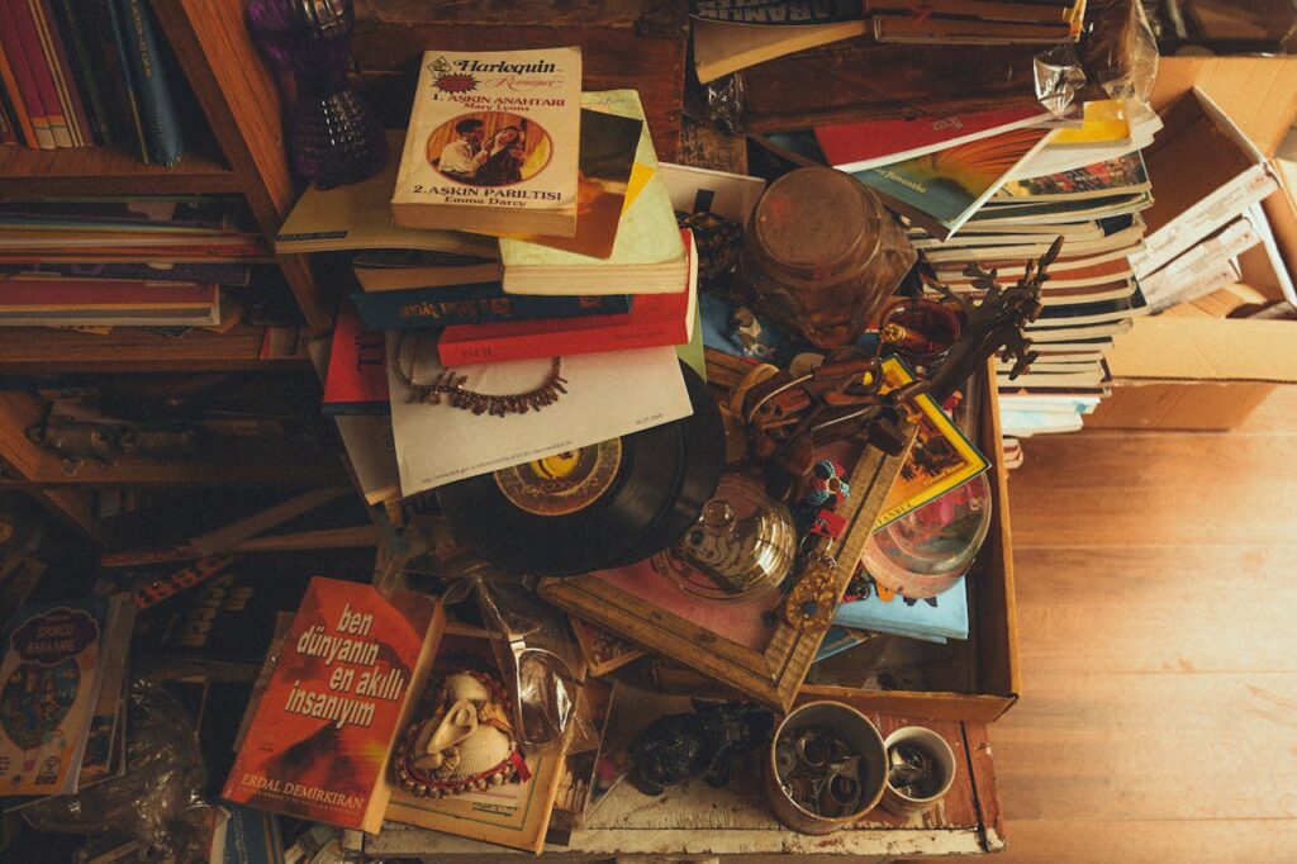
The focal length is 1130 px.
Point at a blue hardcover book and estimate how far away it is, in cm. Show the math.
Position in the image: (474, 308)
Endpoints: (357, 308), (630, 303)
Span in the image = sqrt((630 - 357)**2 + (308 - 303)**2) = 273 px
Actual span ~ 18.0 cm
Depth = focal length * actual span / span in the image = 1130 * 18.0 / 273 = 74.5 cm
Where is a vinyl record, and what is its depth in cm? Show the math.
Position in the image: (593, 497)
Endpoints: (461, 541), (722, 452)
Span in the image = sqrt((722 - 461)**2 + (541 - 452)**2) = 276 px
Actual span ~ 19.0 cm
Depth = focal length * actual span / span in the image = 1130 * 19.0 / 276 = 77.8 cm
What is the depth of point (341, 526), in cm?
112.4
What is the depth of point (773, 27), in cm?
81.6
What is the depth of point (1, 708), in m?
0.942
